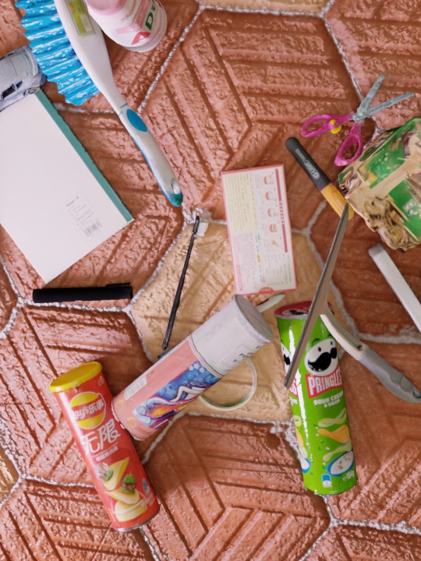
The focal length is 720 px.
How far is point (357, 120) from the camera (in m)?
0.812
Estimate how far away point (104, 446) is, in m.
0.901
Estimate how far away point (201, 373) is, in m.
0.853
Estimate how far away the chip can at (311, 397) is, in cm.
88.9
